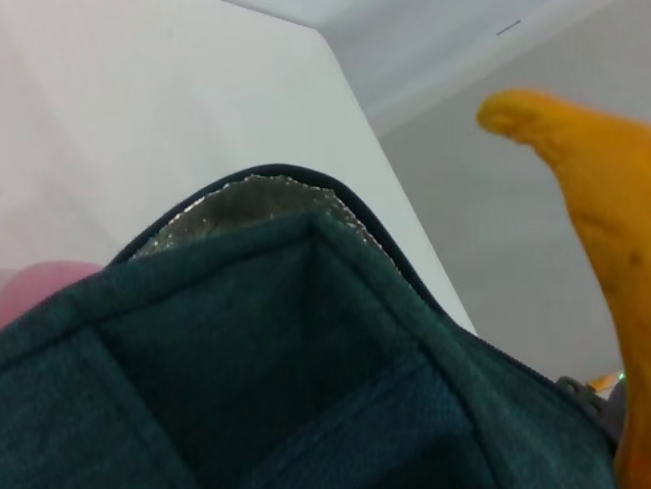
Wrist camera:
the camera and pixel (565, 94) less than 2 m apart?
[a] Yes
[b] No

[a] Yes

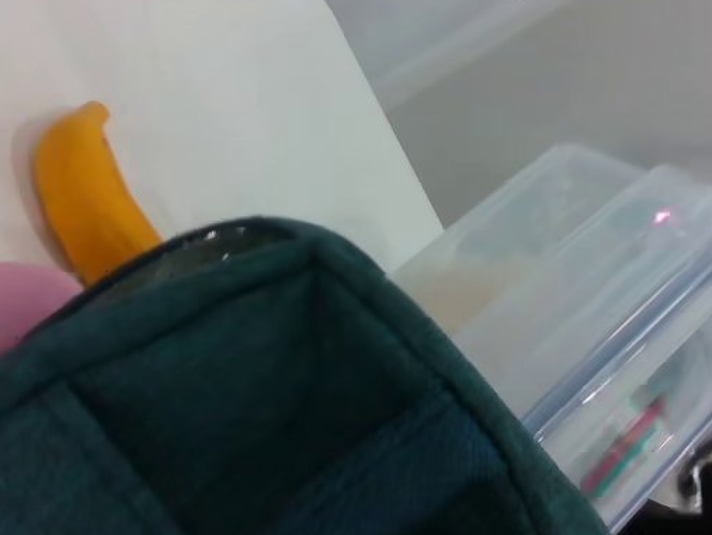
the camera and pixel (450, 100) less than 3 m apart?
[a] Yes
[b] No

[a] Yes

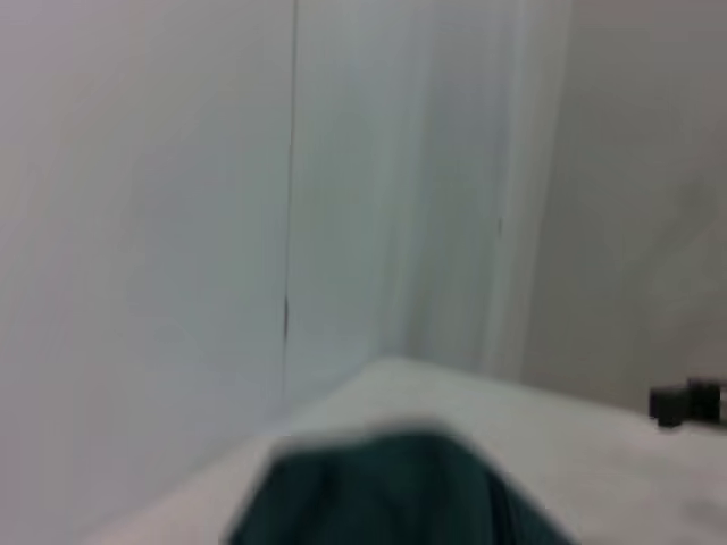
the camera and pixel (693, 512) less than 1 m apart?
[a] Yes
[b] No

[a] Yes

